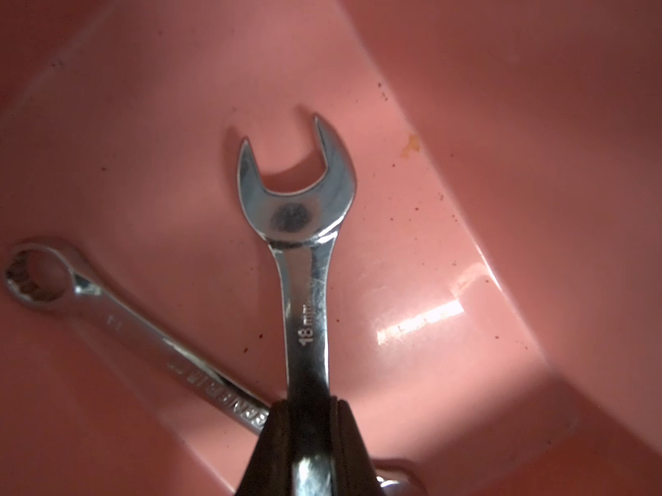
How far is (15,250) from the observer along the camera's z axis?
8.1cm

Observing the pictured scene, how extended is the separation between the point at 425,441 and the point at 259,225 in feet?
0.330

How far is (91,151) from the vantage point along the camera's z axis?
0.257ft

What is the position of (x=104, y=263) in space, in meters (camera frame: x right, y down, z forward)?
(-0.074, 0.005, 0.086)

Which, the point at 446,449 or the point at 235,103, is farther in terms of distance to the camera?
the point at 446,449

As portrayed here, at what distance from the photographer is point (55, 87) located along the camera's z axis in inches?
2.92

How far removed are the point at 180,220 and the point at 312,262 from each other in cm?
4.3

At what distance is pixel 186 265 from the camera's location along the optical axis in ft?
0.285

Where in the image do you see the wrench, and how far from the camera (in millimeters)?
[295,215], 83 millimeters

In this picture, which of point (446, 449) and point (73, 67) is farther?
point (446, 449)

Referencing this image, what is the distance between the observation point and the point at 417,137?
0.278 ft

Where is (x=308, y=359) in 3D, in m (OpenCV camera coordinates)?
(-0.007, 0.031, 0.080)

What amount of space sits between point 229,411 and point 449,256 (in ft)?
0.298

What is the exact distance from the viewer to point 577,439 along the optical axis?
0.109m

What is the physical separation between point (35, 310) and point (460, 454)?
0.530 feet

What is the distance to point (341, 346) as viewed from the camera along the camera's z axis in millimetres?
96

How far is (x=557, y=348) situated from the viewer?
99 mm

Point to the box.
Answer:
(562, 129)

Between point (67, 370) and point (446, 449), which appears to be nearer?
point (67, 370)
